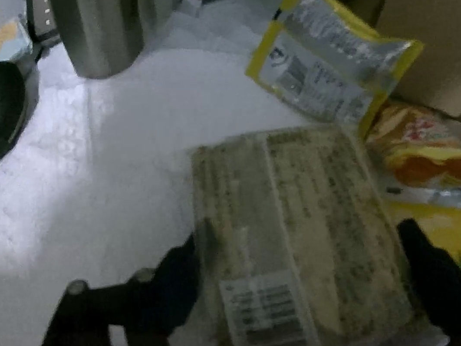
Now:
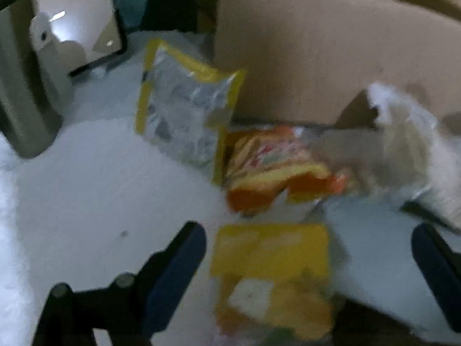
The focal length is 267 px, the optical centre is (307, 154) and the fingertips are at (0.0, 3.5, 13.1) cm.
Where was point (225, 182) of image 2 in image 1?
[370, 149]
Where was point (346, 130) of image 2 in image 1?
out of view
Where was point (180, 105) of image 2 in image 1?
[335, 57]
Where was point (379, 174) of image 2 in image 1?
out of view
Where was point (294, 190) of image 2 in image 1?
[451, 171]
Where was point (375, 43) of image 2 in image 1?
out of view
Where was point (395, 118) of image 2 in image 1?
out of view
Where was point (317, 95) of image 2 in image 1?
[456, 84]
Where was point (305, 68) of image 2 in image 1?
[457, 56]
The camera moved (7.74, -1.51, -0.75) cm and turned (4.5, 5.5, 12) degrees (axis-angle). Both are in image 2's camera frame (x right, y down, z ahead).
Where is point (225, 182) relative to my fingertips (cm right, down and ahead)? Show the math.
Match in image 1: (370, 149)
Lens distortion: small
Without the rotation = (370, 149) rotated by (-4.5, -5.5, -12) degrees = (343, 160)
Disparity in x = 343 - 225 = 118 px
Pixels from centre = 343 - 307 = 36 px
Depth = (focal length × move right - pixels from centre × move ahead) / disparity = (267 × 7.74 - 36 × (-0.75)) / 118 = (2066.58 - (-27)) / 118 = 2093.58 / 118 = 17.7 cm
Right of the camera ≈ -5.6 cm
Down from the camera ≈ 2.0 cm
From the fingertips = (right, down, depth) - fingertips = (-5.6, 2.0, 17.7) - (0.0, 3.5, 13.1) = (-5.6, -1.5, 4.6) cm
Between the fingers? no
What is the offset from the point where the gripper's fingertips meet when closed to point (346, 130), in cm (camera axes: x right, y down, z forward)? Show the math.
Match in image 1: out of view, so can't triangulate
Depth ≈ 21.4 cm
Right of the camera = (x - centre x) × depth / focal length = (346 - 307) × 21.4 / 267 = 3.1 cm
Down from the camera = (y - centre y) × depth / focal length = (130 - 154) × 21.4 / 267 = -1.9 cm
From the fingertips = (right, down, depth) - fingertips = (3.1, -1.9, 21.4) - (0.0, 3.5, 13.1) = (3.1, -5.4, 8.3) cm
Between the fingers? no
